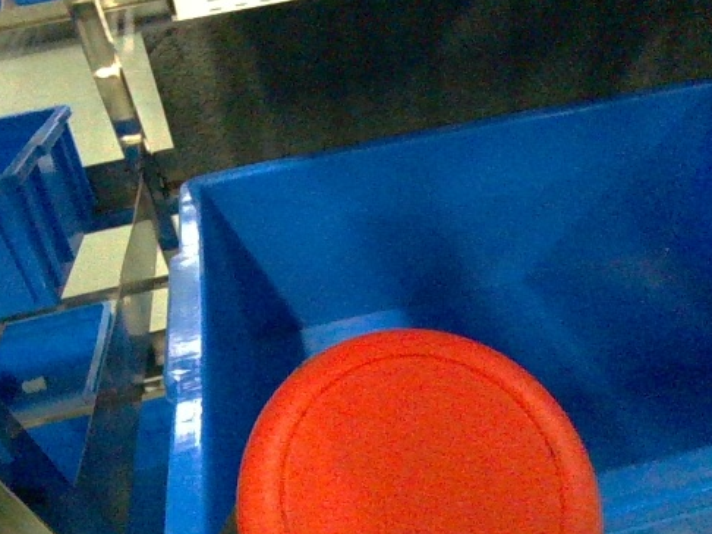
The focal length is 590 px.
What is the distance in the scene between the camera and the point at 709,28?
0.512 m

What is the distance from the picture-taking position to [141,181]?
0.927m

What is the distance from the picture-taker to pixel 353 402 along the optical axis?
0.068 m

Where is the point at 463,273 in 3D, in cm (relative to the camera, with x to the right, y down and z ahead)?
(10.0, 0.7, 56.0)

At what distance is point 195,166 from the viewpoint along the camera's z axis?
1.549ft

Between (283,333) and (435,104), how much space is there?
0.783 ft

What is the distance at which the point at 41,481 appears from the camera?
0.294 metres

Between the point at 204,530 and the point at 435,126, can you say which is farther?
the point at 435,126

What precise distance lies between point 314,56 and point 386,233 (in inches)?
6.12

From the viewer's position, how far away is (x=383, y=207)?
50.4 centimetres

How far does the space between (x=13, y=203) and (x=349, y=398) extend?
0.680 metres

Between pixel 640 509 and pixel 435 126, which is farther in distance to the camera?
pixel 435 126

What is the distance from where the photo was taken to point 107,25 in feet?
2.631

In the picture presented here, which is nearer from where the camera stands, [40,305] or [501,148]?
[501,148]

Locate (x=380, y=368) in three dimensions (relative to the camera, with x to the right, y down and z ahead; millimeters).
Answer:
(3, 12, 69)

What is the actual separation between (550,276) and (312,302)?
0.230m

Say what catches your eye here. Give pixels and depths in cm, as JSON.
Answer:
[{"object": "red button", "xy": [419, 492], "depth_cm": 6.4}]

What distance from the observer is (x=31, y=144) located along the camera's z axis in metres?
0.709
